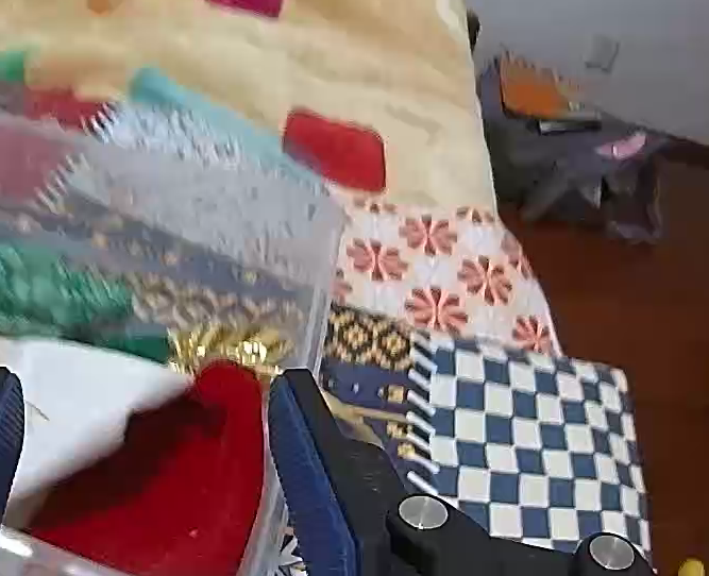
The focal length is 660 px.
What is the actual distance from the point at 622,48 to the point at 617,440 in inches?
61.69

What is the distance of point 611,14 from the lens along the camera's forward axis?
4.967ft

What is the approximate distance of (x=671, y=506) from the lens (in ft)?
3.302

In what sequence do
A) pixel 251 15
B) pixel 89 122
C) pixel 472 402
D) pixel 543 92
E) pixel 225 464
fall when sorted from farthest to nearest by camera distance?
pixel 543 92, pixel 251 15, pixel 89 122, pixel 472 402, pixel 225 464

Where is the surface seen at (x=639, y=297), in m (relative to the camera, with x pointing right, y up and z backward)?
(0.633, -0.031, -1.344)

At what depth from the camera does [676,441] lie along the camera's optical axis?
1104 millimetres

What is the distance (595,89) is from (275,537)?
177.3 centimetres

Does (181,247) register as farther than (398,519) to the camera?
Yes

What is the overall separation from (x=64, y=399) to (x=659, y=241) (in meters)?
1.597

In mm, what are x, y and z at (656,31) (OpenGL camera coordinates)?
(862, 632, -1547)

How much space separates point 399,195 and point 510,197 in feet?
3.221

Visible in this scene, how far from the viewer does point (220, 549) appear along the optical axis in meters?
0.144

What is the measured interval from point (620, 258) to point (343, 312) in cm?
126.9

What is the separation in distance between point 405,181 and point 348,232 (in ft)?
0.330

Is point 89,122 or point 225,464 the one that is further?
point 89,122

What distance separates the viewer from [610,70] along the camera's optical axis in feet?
5.348

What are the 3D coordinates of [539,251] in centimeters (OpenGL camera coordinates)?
(39.6, 6.8, -135.4)

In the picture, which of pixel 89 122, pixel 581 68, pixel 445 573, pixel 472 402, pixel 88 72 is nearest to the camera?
pixel 445 573

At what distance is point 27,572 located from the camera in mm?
138

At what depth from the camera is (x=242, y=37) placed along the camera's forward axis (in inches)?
22.29

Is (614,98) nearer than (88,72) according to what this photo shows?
No

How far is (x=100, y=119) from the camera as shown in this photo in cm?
39.7

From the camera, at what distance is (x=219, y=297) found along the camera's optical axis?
0.959 ft
